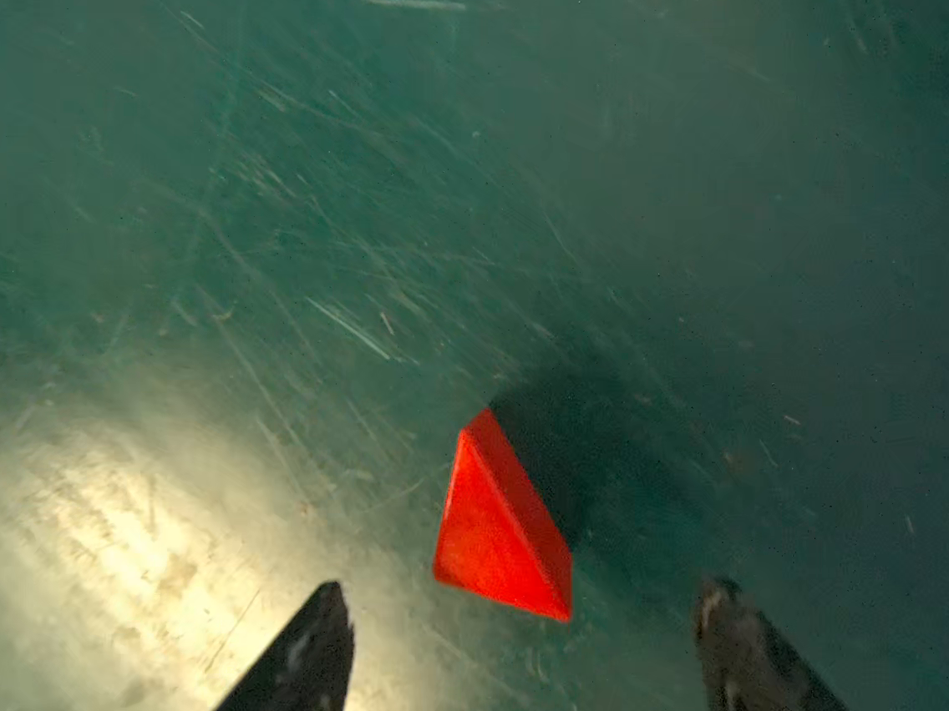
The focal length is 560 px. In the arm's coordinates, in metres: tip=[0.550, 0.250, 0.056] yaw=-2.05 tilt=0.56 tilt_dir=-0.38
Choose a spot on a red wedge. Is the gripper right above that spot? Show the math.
Red wedge: pixel (499, 526)
Spot straight below the gripper: (539, 625)
Offset right in the image ~ -0.007 m
Offset up in the image ~ 0.016 m
Image right, in the arm's axes = (cos(yaw), sin(yaw)) = (cos(-2.05), sin(-2.05)) = (-0.461, -0.887)
Image up, in the arm's axes = (-sin(yaw), cos(yaw)) = (0.887, -0.461)
Move = offset right * image right + offset up * image up = -0.007 * (-0.461, -0.887) + 0.016 * (0.887, -0.461) = (0.017, -0.001) m
Target = tip + move = (0.550, 0.250) + (0.017, -0.001) = (0.567, 0.249) m
Length of the move = sqrt(0.017**2 + (-0.001)**2) = 0.017 m
Lined up (within 0.02 m)? 0.017 < 0.02, so yes
